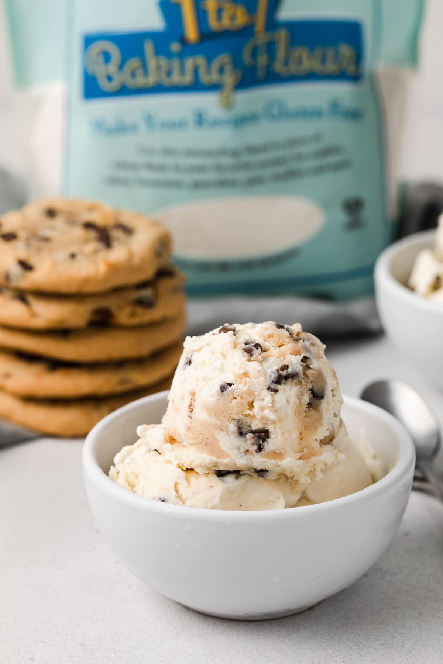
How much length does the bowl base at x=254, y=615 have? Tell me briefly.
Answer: Estimated 5.1 cm.
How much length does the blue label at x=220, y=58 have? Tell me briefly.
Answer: Estimated 16.0 cm.
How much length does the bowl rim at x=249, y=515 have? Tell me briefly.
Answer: Estimated 11.3 cm.
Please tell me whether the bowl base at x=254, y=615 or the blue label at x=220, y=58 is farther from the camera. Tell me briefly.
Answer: The blue label is further.
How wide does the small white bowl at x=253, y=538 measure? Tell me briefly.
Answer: Approximately 10.1 cm.
